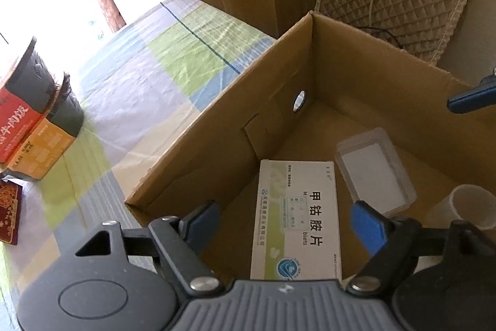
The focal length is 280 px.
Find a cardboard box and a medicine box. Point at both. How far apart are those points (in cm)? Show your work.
Cardboard box: pixel (217, 121), depth: about 19.2 cm
Medicine box: pixel (298, 221), depth: about 22.4 cm
Offset across the image: about 10.0 cm
Depth offset = 22.4 - 19.2 = 3.2 cm
Distance = sqrt(offset across the image^2 + depth offset^2) = sqrt(10.0^2 + 3.2^2) = 10.5 cm
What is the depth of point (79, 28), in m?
1.105
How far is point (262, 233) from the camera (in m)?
0.216
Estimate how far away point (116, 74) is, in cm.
39.7
